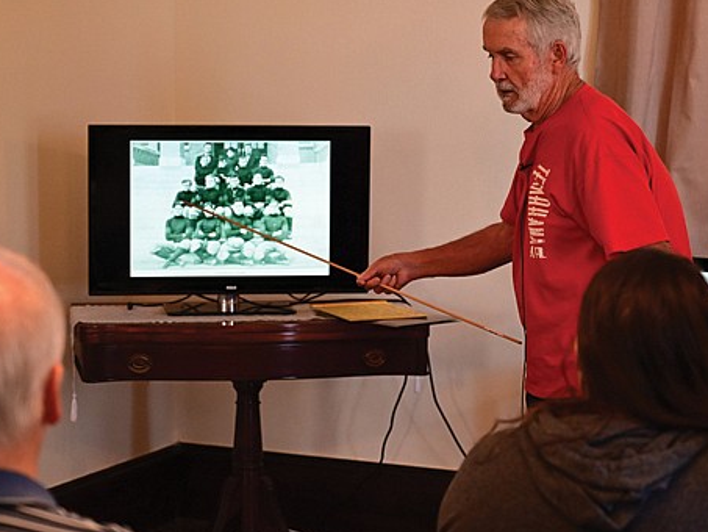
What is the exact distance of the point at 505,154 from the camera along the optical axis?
404 cm

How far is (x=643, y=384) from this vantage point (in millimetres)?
1650

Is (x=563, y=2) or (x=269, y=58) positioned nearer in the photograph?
(x=563, y=2)

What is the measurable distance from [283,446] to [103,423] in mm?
610

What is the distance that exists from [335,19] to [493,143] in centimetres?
66

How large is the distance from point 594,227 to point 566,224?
0.12 m

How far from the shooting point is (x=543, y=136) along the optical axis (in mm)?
2804

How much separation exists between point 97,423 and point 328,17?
1492mm

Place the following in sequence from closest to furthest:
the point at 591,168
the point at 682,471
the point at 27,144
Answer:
the point at 682,471 → the point at 591,168 → the point at 27,144

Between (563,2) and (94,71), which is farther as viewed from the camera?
(94,71)

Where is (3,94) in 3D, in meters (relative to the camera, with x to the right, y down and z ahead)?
(-1.00, -0.49, 3.76)

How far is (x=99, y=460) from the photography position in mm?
4189

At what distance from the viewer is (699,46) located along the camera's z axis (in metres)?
3.64

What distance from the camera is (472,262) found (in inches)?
130

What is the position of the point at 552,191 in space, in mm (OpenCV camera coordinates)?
(413, -155, 2729)

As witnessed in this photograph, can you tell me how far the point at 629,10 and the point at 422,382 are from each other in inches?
51.9

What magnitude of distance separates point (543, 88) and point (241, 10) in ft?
5.75

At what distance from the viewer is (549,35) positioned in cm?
284

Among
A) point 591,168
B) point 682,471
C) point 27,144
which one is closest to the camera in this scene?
point 682,471

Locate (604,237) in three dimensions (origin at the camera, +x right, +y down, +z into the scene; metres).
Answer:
(0.49, -0.06, 2.57)

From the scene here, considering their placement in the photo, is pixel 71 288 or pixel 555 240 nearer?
pixel 555 240

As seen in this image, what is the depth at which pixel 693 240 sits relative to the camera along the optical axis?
146 inches

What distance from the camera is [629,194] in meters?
2.60
